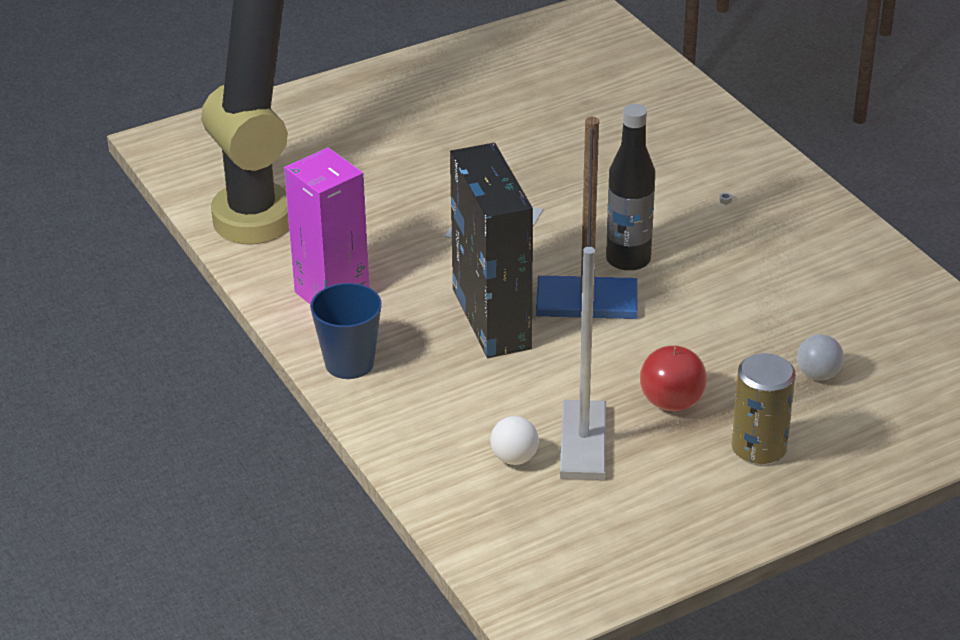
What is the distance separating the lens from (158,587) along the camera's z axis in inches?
133.44

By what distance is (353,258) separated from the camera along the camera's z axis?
2.626 meters

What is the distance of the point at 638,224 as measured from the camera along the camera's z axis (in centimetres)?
268.0

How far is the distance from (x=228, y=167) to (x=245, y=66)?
15.9 cm

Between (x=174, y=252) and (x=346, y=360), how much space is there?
64.87 inches

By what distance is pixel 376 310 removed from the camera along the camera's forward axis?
254.3 centimetres

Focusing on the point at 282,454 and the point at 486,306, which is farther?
the point at 282,454

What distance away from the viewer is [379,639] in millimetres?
3296

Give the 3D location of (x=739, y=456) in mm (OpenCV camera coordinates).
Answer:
(305, 160, 2432)

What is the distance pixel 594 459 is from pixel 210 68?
2.462 metres

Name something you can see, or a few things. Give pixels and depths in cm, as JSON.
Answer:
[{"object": "cup", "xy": [347, 328], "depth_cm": 249.1}, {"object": "bottle", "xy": [631, 196], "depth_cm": 265.1}]

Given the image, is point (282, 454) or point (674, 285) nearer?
point (674, 285)

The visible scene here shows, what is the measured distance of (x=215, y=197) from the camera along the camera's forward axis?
2.804 metres

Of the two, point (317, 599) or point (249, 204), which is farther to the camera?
point (317, 599)

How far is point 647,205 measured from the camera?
2.669m

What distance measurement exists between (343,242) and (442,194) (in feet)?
0.992

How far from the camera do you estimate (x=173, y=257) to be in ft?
13.437

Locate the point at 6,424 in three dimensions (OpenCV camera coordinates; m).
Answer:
(-0.849, 0.187, 3.709)
